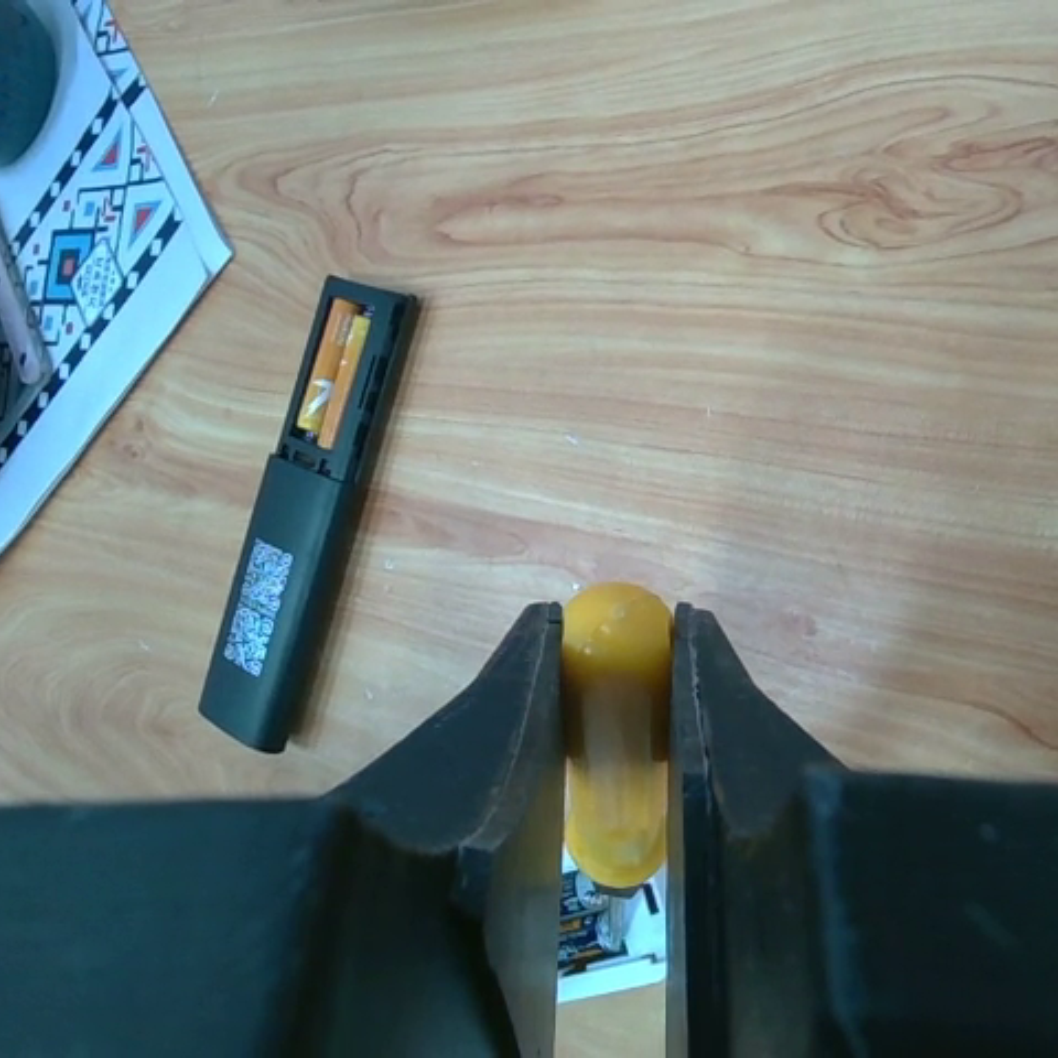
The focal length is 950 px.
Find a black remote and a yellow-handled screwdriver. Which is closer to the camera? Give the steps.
Black remote: at (305, 519), depth ≈ 29.4 cm
Yellow-handled screwdriver: at (616, 750), depth ≈ 12.8 cm
Compare the depths: 12.8 < 29.4
Answer: yellow-handled screwdriver
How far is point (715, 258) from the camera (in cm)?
24.5
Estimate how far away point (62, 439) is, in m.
0.39
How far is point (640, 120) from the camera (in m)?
0.26
